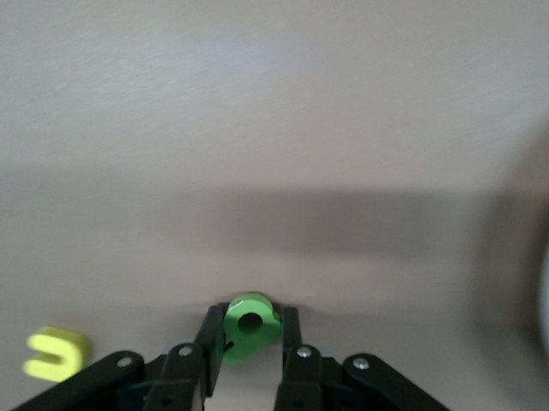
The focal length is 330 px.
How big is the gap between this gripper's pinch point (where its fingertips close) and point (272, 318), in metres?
0.020

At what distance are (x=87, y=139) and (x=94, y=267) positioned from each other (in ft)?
0.201

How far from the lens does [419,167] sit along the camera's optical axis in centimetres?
14.9

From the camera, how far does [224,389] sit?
0.554 ft

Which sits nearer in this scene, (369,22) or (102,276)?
(369,22)

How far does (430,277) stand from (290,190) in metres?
0.079

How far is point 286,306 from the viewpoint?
161mm

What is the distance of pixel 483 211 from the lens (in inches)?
5.97

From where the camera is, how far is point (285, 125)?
0.484 feet

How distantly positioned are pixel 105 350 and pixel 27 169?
0.314 ft

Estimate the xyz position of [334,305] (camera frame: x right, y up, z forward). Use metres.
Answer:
(0.028, -0.048, 0.161)

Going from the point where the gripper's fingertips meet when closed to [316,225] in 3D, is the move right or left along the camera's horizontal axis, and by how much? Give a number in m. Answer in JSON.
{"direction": "right", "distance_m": 0.029}

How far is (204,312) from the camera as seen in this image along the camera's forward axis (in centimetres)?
16.2

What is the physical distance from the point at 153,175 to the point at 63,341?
92mm

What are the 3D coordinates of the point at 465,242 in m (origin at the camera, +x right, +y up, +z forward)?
(0.088, -0.017, 0.154)

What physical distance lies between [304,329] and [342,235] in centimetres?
5.1

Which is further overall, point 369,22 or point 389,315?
point 389,315

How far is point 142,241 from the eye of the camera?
0.515 ft

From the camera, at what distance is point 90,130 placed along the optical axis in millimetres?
149

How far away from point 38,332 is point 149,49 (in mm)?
149

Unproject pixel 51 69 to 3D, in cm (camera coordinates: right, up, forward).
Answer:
(-10.0, 6.1, 14.5)

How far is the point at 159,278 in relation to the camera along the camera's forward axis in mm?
160

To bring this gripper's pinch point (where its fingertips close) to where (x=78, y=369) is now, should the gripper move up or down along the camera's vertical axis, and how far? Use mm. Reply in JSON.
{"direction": "down", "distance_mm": 20}

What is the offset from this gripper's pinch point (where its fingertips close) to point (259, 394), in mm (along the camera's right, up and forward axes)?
(2, -37, 5)
